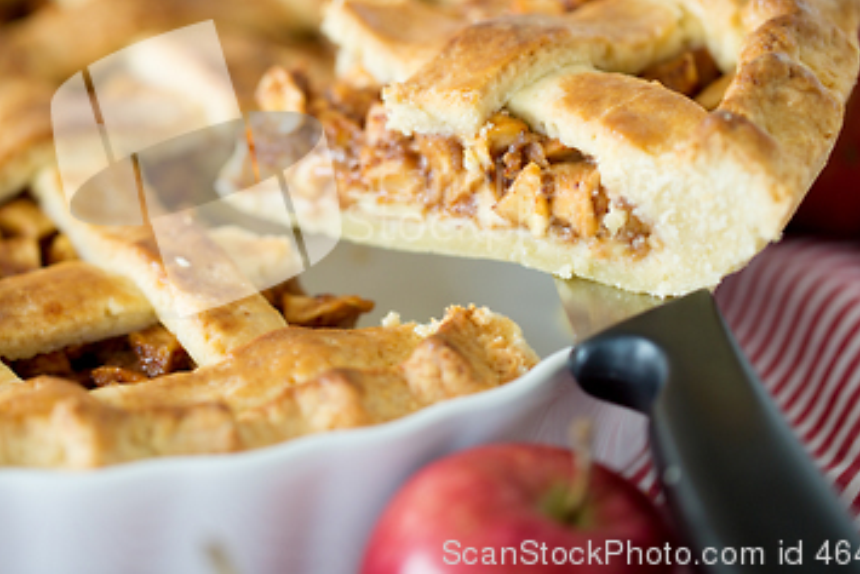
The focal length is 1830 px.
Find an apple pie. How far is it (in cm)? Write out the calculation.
Location: (594, 95)
Edges: (226, 182), (856, 37)
Size in pixels = sqrt((856 - 226)**2 + (182 - 37)**2) = 646 px
Physical size ~ 11.5 cm
Depth = focal length * physical size / size in pixels = 1830 * 11.5 / 646 = 32.6 cm
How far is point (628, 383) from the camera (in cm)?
28.5
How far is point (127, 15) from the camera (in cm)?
40.3
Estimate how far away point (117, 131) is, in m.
0.367
